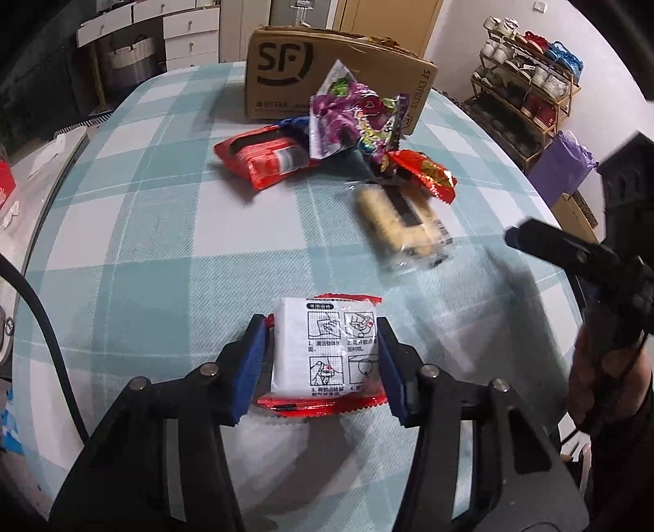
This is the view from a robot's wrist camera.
nearer the camera? the white printed panel near (327,348) or the checked tablecloth near (164,229)
Tell me briefly.
Answer:
The white printed panel, by the look of it.
How far off is the small red packet near (425,172) from whoever took this picture? Answer in a sentence.
Answer:
It's 17.2 centimetres away.
How far is the spot at (416,323) from where the picture was taken? Tell me briefly.
Answer:
14.6 centimetres.
I'd like the distance from the camera to the open SF cardboard box near (294,70). Tell me briefly.
Answer:
Estimated at 19.2 centimetres.
From the white printed panel near (327,348), how far is the small red packet near (425,172)? Tell me briefly.
Answer:
About 14.6 centimetres apart.
Give me the depth of the spot at (228,222). Tell me briefly.
Answer:
Estimated at 16.3 centimetres.
Could you figure out which of the spot at (405,414) and the spot at (300,342) is farther away? Answer in a sentence.
Answer:
My answer is the spot at (300,342).
